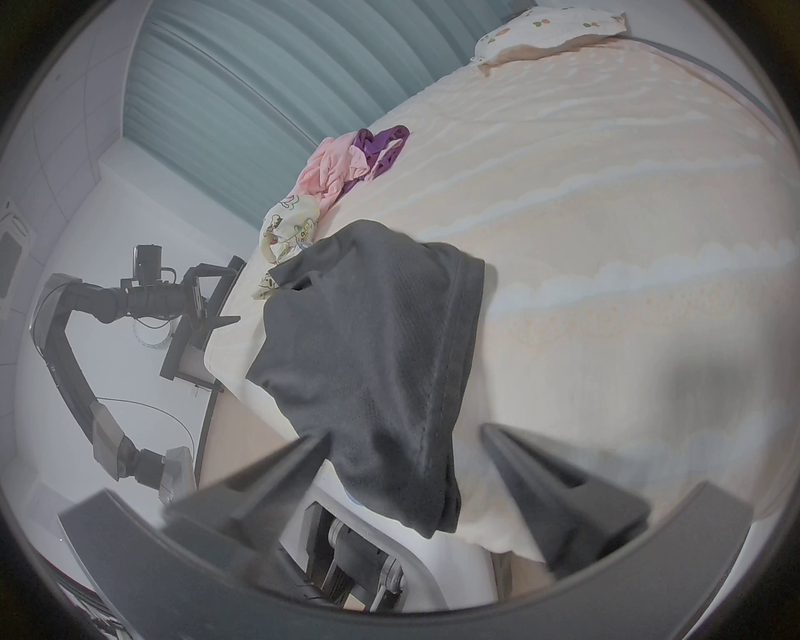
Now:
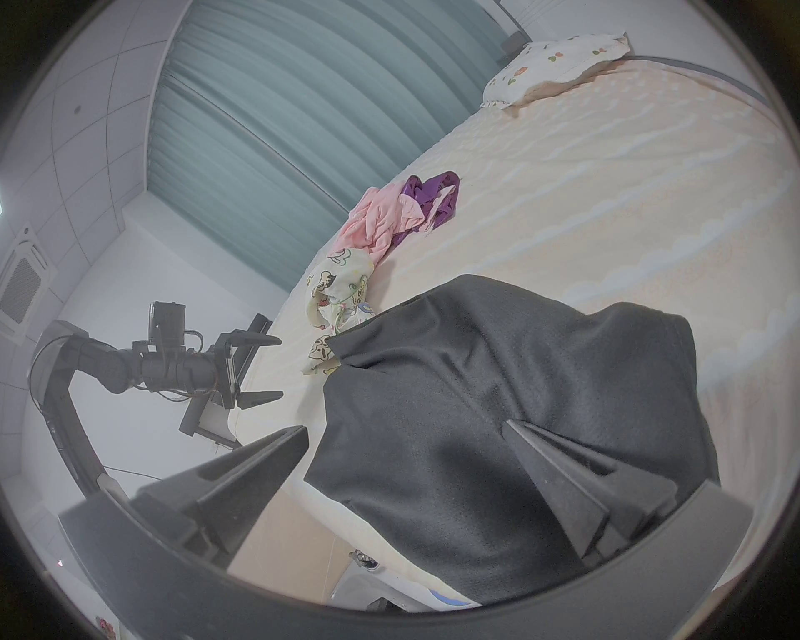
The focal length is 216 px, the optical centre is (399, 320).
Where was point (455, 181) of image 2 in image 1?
[404, 135]
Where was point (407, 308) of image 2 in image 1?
[318, 245]
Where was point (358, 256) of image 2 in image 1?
[305, 201]
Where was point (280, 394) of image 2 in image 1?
[238, 318]
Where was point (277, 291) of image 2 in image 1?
[252, 230]
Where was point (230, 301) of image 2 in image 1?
[206, 244]
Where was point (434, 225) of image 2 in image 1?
[374, 175]
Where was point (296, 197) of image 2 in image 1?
[275, 136]
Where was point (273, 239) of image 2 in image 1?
[250, 180]
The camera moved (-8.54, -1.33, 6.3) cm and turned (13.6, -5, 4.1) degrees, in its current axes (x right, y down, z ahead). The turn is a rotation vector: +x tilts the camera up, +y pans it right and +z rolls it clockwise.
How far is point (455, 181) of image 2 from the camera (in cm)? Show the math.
In image 1: (404, 135)
Lens distortion: too large to triangulate
Depth by eye ≈ 36.2 cm
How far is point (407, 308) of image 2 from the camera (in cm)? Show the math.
In image 1: (318, 245)
Lens distortion: small
Corrected for the turn = (318, 245) rotated by (-13.6, 5, -4.1) degrees = (339, 305)
Shift in x = 339 - 407 = -68 px
Pixels from centre = 339 - 399 = -60 px
Depth = (focal length · move right - pixels from centre · move ahead) / shift = (216 · (-8.54) - (-60) · 6.3) / (-68) = (-1844.64 - (-378)) / (-68) = -1466.64 / (-68) = 21.6 cm
